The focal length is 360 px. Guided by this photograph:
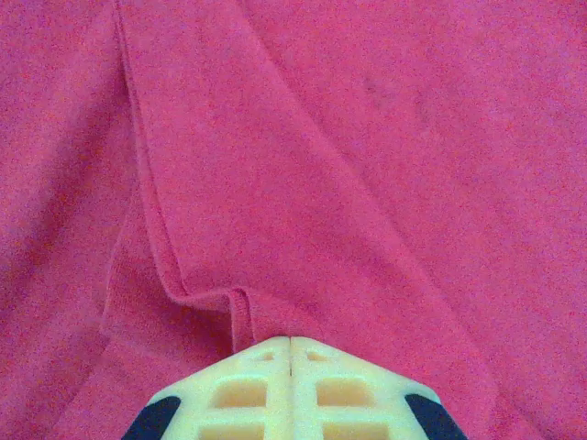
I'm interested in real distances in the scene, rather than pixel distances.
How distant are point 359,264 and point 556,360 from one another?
9.8cm

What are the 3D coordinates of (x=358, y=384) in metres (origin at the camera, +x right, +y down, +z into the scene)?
(0.014, 0.032, 0.071)

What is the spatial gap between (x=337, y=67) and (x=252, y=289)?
7.7 cm

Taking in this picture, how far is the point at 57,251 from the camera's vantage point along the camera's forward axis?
4.31 inches

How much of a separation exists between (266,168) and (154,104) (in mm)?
38

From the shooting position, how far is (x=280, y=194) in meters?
0.116

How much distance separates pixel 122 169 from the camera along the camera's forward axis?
11.1cm

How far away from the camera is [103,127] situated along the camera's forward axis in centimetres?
10.7

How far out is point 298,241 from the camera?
118 mm

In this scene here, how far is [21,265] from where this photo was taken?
106 mm

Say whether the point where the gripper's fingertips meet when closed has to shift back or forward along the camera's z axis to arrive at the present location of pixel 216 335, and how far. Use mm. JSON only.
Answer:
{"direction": "forward", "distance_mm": 23}

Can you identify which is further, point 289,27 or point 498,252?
point 498,252

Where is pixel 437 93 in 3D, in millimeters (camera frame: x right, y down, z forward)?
(52, -44, 124)

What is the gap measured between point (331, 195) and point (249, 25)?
0.059 metres

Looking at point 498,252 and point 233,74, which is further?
point 498,252

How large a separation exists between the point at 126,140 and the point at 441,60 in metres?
0.108

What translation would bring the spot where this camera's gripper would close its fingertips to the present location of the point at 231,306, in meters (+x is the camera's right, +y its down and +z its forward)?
(-0.017, -0.011, 0.011)

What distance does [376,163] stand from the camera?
12.4cm

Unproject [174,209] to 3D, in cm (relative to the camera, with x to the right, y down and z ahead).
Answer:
(-3.4, -0.4, 10.8)

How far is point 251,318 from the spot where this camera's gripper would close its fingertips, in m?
0.016

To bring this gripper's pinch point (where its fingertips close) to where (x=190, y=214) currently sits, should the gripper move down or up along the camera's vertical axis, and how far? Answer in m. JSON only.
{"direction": "up", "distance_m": 0.037}

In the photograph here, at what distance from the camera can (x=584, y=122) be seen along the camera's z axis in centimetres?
13.3

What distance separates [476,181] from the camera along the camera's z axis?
13.0 centimetres

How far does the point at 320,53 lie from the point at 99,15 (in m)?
0.067

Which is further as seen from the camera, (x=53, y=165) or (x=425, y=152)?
(x=425, y=152)
